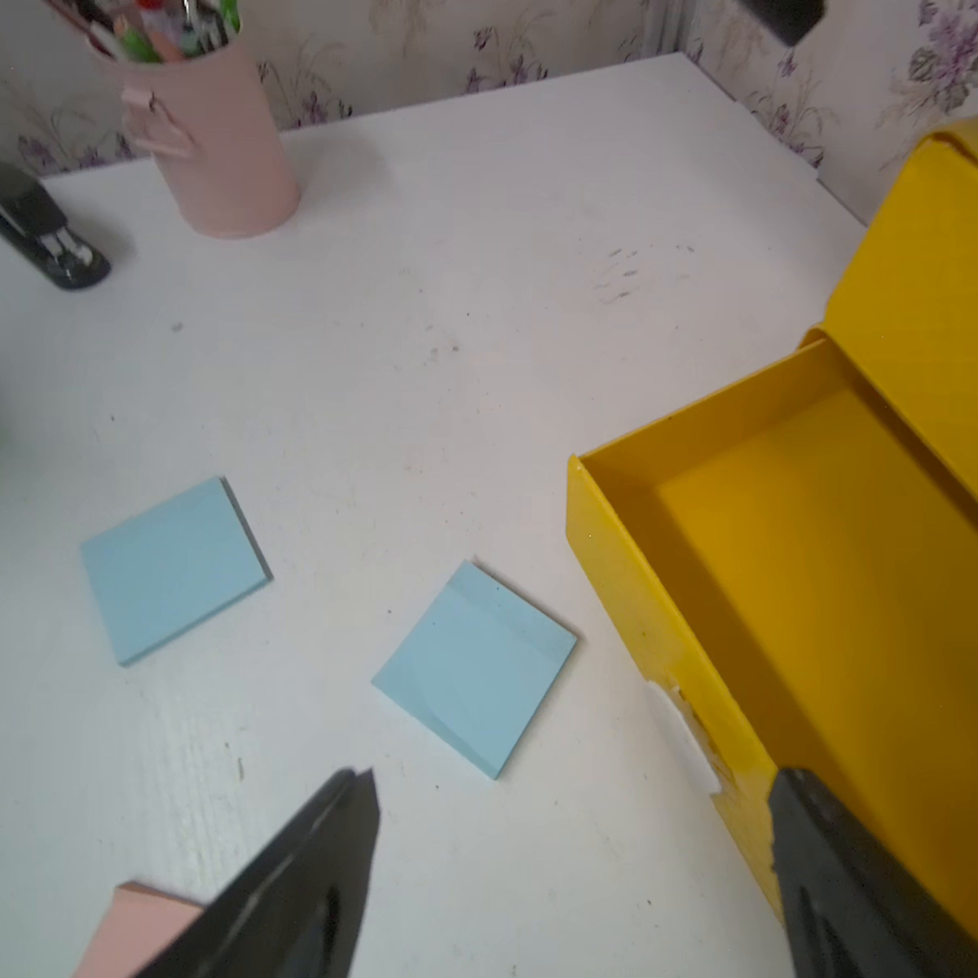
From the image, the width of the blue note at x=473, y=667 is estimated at 7.7 cm.
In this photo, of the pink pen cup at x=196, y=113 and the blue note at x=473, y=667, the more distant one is the pink pen cup.
